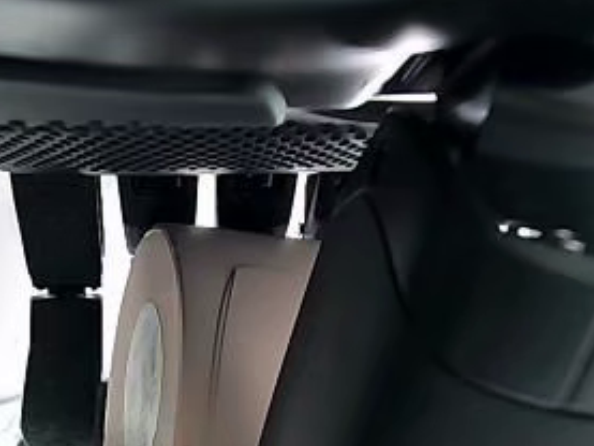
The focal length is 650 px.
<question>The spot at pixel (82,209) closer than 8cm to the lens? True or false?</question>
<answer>False.</answer>
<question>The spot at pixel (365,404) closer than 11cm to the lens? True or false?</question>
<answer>True.</answer>
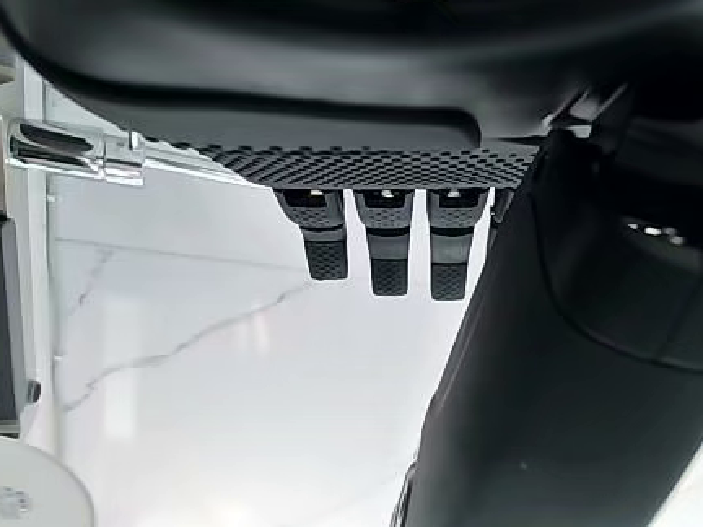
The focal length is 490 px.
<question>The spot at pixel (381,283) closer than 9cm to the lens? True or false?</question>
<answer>False.</answer>
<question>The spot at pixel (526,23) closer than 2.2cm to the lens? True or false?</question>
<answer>False.</answer>
